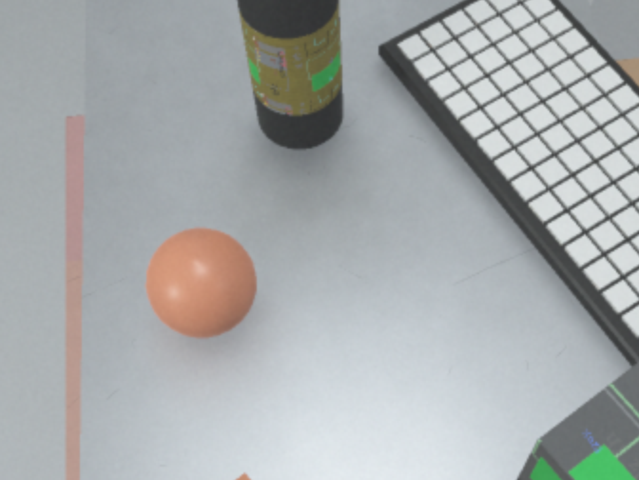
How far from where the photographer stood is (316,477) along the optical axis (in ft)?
1.930

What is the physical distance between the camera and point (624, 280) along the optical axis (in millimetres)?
624

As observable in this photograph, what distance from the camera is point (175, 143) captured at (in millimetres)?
703

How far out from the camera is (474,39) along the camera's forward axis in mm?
713

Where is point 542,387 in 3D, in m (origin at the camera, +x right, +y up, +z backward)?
(0.137, -0.090, -0.608)

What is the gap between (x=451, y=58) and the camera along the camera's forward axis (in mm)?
706

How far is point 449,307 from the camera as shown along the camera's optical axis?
25.04 inches

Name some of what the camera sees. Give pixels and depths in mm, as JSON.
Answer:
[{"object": "keyboard", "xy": [626, 208], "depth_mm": 648}]

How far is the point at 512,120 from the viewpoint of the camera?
68.0cm

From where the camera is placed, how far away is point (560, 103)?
684 millimetres
